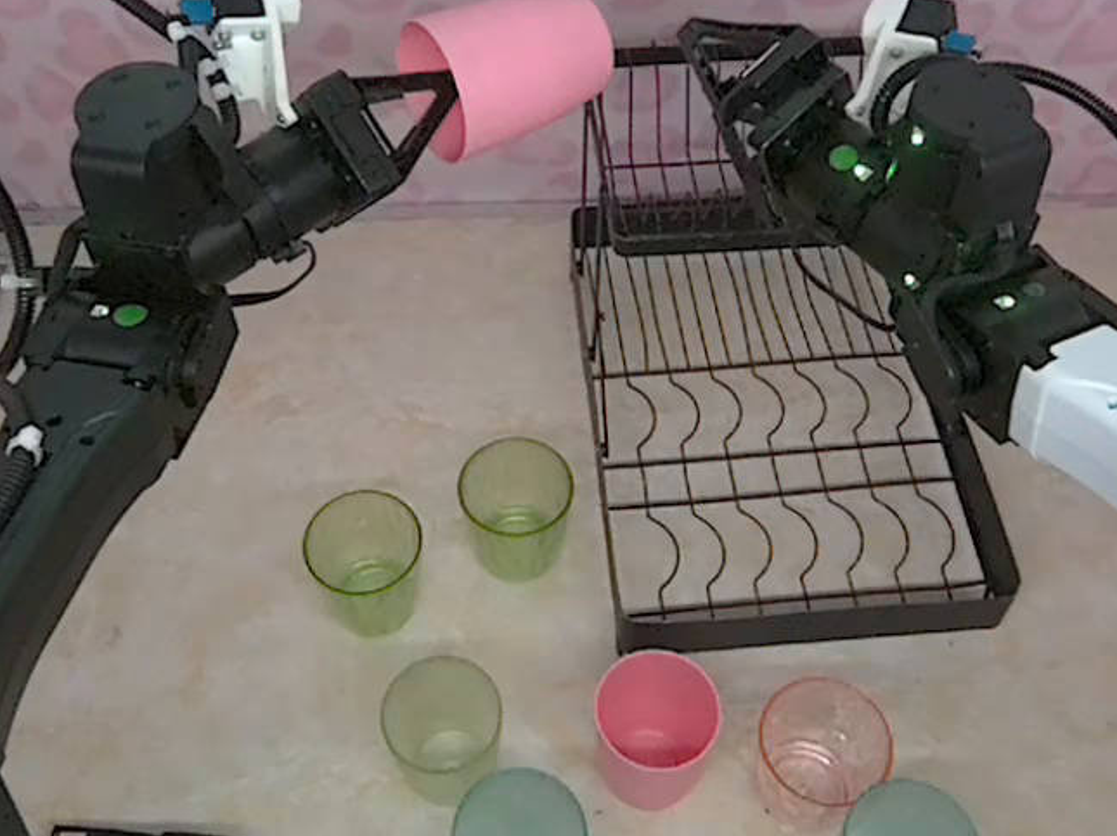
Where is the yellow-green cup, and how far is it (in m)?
(440, 731), 0.898 m
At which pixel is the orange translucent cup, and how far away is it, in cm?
(823, 741), 89.6 cm
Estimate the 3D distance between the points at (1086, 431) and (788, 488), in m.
0.44
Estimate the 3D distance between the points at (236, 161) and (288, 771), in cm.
45.4
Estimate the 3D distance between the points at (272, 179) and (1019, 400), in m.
0.38
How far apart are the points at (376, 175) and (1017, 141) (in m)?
0.31
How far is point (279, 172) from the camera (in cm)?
66.7
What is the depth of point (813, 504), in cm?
100.7
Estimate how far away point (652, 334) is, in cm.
110.0
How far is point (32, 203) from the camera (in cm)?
125.5
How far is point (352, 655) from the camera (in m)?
0.95
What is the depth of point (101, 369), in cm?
57.8
